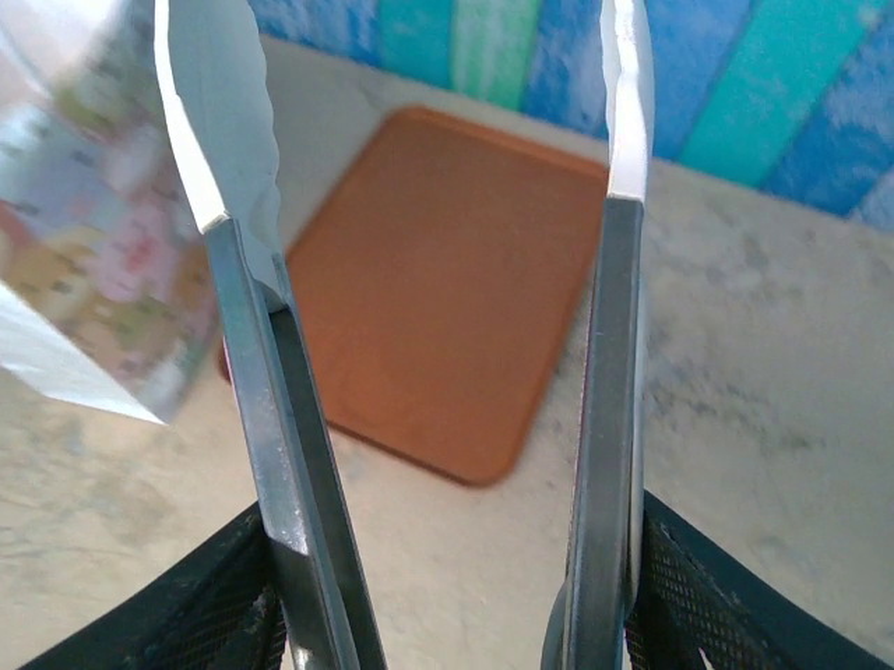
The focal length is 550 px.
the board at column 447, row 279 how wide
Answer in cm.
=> Around 27.7cm across.
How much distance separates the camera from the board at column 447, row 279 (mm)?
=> It's roughly 517mm from the lens.
